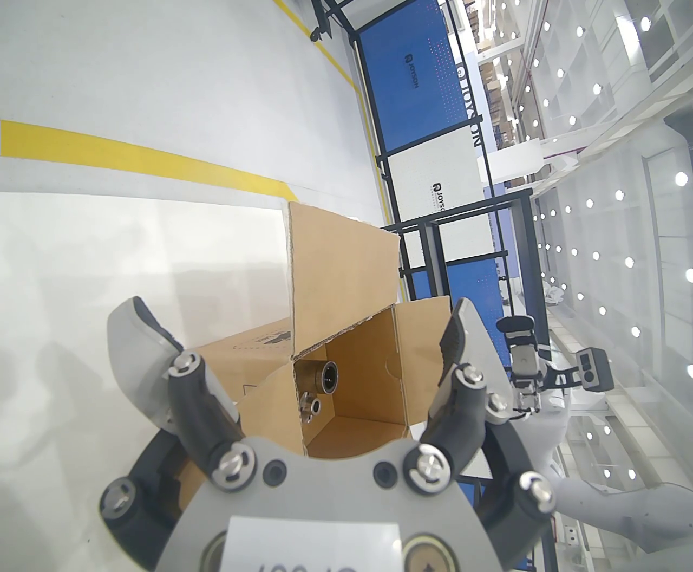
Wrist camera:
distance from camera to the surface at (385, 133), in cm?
299.5cm
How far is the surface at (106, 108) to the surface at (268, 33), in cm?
138.1cm
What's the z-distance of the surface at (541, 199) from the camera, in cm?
466.5cm
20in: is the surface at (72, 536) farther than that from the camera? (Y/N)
N
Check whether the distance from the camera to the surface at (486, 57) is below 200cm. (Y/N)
N
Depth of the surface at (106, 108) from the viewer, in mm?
788mm
